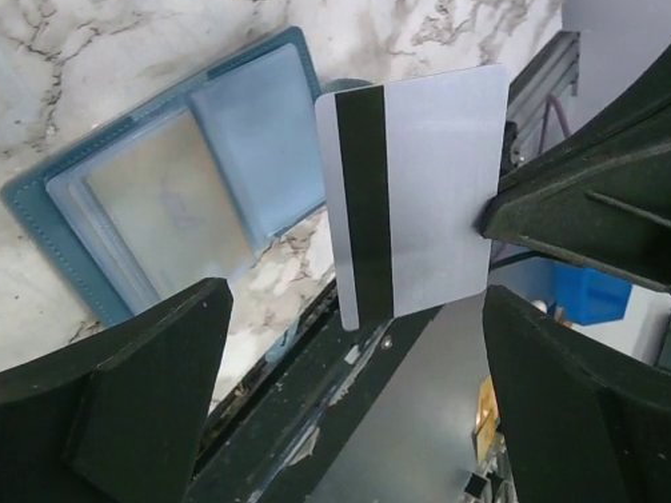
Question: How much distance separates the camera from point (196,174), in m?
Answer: 0.245 m from the camera.

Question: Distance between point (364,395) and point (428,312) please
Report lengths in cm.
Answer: 11.0 cm

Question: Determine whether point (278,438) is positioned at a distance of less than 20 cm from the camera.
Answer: no

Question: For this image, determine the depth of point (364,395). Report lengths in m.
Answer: Roughly 0.454 m from the viewpoint.

